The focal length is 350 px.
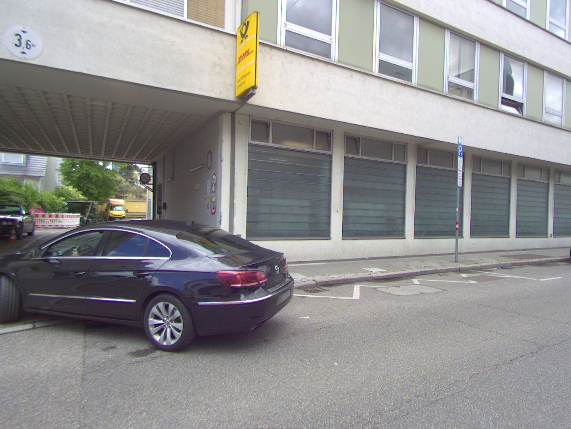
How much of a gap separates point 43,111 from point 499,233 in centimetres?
1813

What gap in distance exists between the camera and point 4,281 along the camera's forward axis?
188 inches

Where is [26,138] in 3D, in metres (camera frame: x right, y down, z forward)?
(-10.77, -3.04, 14.77)

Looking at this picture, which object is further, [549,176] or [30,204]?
[30,204]

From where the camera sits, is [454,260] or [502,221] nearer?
[454,260]

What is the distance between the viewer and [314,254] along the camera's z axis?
11149mm

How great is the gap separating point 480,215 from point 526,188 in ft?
11.6

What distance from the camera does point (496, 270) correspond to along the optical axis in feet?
33.4

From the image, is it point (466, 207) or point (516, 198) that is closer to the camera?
point (466, 207)

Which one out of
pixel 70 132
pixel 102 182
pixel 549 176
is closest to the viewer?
pixel 70 132

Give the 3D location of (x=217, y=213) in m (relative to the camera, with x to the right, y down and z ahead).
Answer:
(-1.88, -0.03, 9.70)

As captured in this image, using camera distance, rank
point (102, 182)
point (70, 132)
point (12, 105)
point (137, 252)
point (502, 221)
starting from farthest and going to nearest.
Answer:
point (102, 182) > point (502, 221) > point (70, 132) > point (12, 105) > point (137, 252)

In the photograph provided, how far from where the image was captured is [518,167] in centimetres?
1661

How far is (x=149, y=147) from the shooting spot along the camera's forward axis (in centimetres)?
1608

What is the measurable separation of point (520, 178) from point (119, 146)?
1893cm

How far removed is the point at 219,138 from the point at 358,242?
18.7 feet

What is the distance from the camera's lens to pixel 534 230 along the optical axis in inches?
686

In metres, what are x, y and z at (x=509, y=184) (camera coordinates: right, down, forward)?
(10.40, -1.34, 16.24)

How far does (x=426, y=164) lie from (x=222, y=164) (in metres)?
8.20

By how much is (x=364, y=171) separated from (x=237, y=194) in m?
4.67

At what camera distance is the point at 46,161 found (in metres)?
43.3

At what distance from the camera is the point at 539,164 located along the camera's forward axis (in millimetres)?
17660

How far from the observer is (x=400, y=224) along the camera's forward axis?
13.0 m
